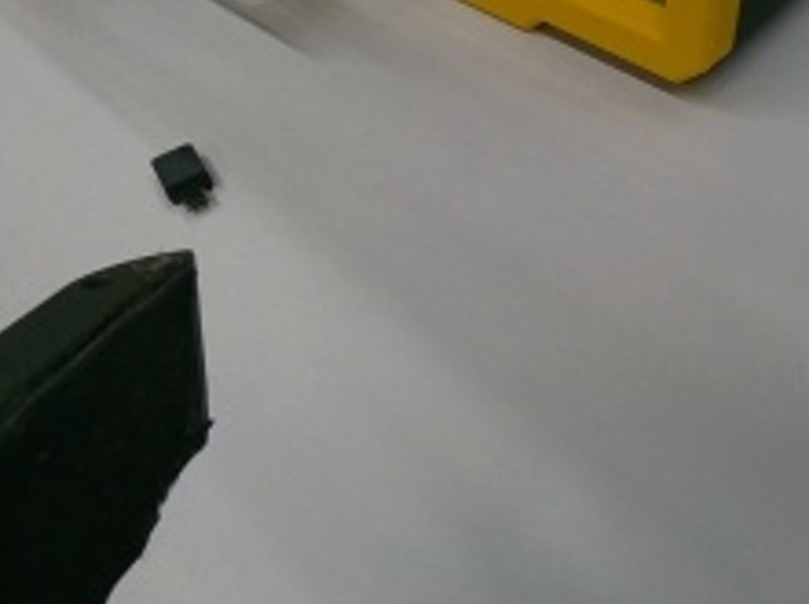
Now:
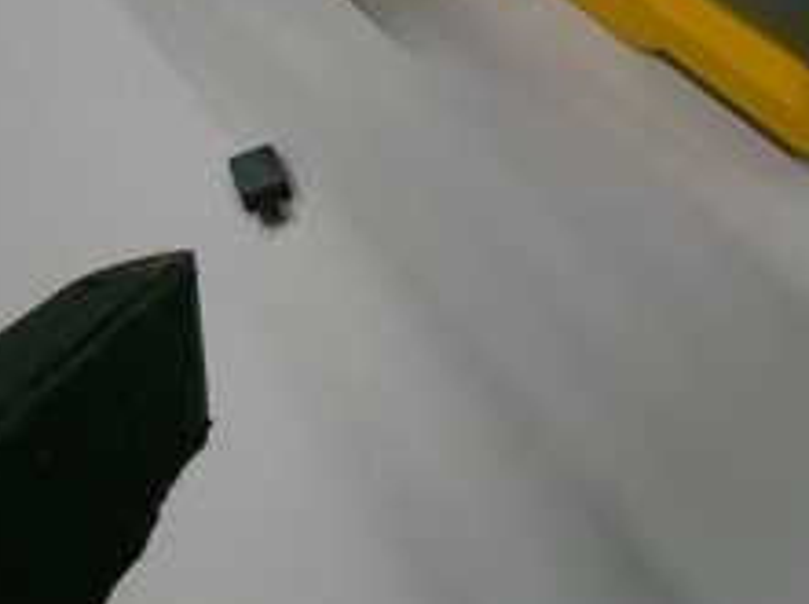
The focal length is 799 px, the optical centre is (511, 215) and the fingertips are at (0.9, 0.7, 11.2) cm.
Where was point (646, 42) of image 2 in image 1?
[528, 20]
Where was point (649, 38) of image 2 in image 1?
[531, 15]
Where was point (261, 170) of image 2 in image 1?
[183, 165]
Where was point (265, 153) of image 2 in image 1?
[185, 151]
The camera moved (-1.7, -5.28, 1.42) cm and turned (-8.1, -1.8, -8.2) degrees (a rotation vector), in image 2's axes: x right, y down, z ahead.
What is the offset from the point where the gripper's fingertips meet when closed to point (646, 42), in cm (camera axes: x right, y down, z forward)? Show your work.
In image 1: (528, 20)
Lens distortion: small
Corrected for the turn = (528, 20) rotated by (8.1, 1.8, 8.2) degrees = (592, -98)
Shift in y = -98 - 42 = -140 px
Pixels from centre = -98 - 215 = -313 px
Depth = (focal length * move down - pixels from centre * move ahead) / shift = (799 * (-5.28) - (-313) * 1.42) / (-140) = (-4218.72 - (-444.46)) / (-140) = -3774.26 / (-140) = 27.0 cm
Right of the camera = (x - centre x) * depth / focal length = (646 - 511) * 27.0 / 799 = 4.6 cm
Down from the camera = (y - centre y) * depth / focal length = (42 - 215) * 27.0 / 799 = -5.8 cm
Offset = (right, down, depth) - fingertips = (4.6, -5.8, 27.0) - (0.9, 0.7, 11.2) = (3.7, -6.5, 15.8) cm
Between the fingers? no
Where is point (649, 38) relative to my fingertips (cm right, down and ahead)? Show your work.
In image 1: (531, 15)
Lens distortion: small
Corrected for the turn = (531, 15) rotated by (8.1, 1.8, 8.2) degrees = (596, -103)
Shift in y = -103 - 38 = -141 px
Pixels from centre = -103 - 215 = -318 px
Depth = (focal length * move down - pixels from centre * move ahead) / shift = (799 * (-5.28) - (-318) * 1.42) / (-141) = (-4218.72 - (-451.56)) / (-141) = -3767.16 / (-141) = 26.7 cm
Right of the camera = (x - centre x) * depth / focal length = (649 - 511) * 26.7 / 799 = 4.6 cm
Down from the camera = (y - centre y) * depth / focal length = (38 - 215) * 26.7 / 799 = -5.9 cm
Offset = (right, down, depth) - fingertips = (4.6, -5.9, 26.7) - (0.9, 0.7, 11.2) = (3.7, -6.6, 15.5) cm
Between the fingers? no
